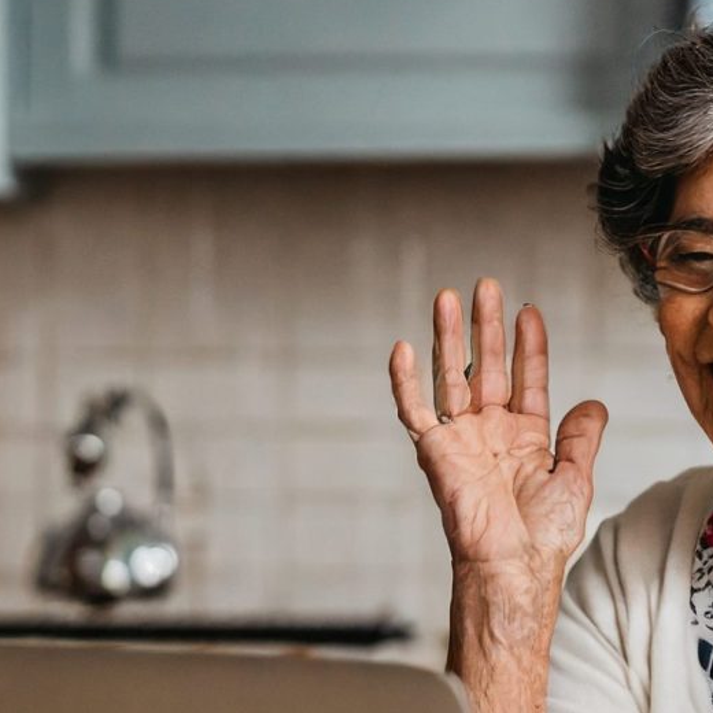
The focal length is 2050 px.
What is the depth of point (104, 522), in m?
2.850
